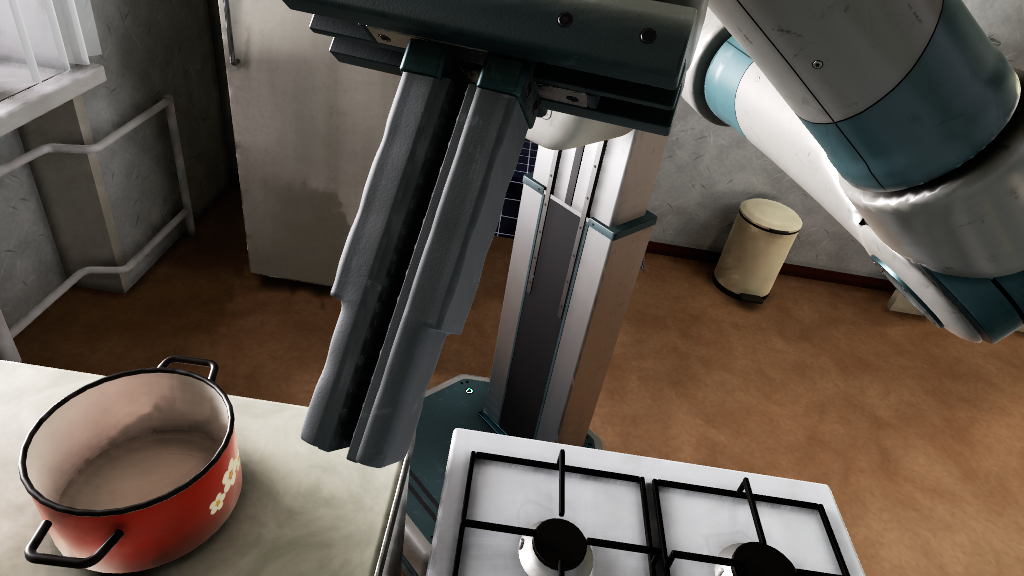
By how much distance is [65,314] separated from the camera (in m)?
2.03

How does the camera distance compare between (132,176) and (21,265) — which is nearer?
(21,265)

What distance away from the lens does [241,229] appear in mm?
2557

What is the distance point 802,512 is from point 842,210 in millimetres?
514

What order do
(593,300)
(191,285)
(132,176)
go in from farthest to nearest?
(191,285) → (132,176) → (593,300)

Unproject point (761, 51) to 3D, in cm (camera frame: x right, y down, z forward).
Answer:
(10.6, -10.1, 26.9)

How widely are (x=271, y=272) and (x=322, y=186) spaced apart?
419 mm

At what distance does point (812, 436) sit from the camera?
2080 millimetres

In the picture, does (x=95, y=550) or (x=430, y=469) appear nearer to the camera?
(x=95, y=550)

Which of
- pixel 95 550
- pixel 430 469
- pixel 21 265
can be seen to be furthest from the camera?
pixel 21 265

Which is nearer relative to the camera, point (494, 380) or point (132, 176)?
point (494, 380)

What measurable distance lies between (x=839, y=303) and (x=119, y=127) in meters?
2.84

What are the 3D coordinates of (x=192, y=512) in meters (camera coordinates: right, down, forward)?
(-0.290, 0.204, 0.573)

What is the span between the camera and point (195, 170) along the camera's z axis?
2494mm

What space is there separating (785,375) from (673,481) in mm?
1721

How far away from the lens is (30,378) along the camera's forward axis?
2.438 ft

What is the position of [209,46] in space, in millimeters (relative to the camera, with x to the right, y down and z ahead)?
(-1173, -936, 2449)

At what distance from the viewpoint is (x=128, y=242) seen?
6.965 ft

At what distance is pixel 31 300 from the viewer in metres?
1.98

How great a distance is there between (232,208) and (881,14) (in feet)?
9.11

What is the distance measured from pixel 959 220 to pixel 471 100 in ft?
0.79

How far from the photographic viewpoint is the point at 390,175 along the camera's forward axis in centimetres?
19.5

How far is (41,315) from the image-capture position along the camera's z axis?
2012mm
